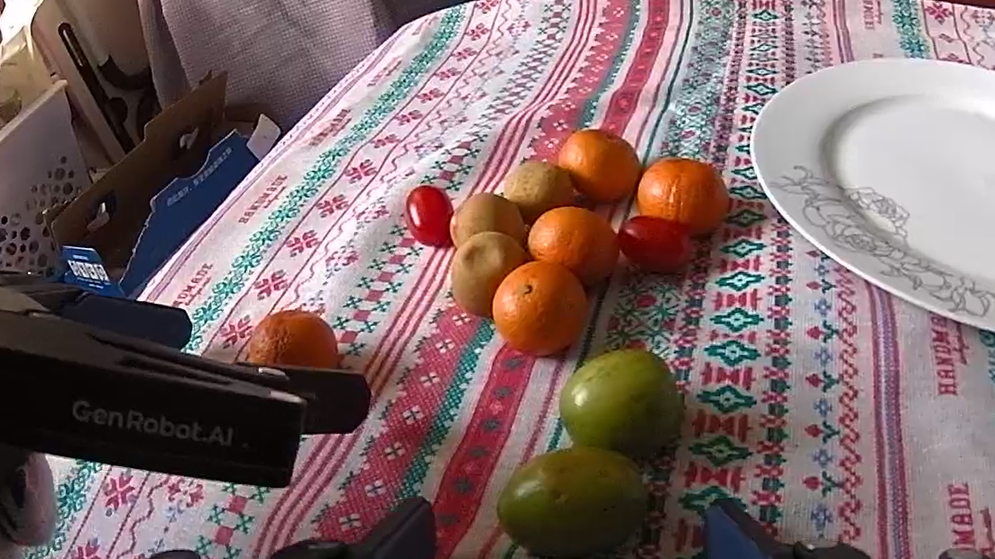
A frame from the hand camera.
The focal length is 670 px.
- If the goal is to get the white plate located at (964, 188) farther from the photo's vertical midline, should I tap its right or left side?
- Left
- If the photo is cropped starting at the lower edge, would the green fruit located at (574, 502) be removed before the orange fruit located at (538, 306)?
- Yes
- Would a person facing the camera need to reach to their left to get the white plate located at (964, 188)?
- Yes
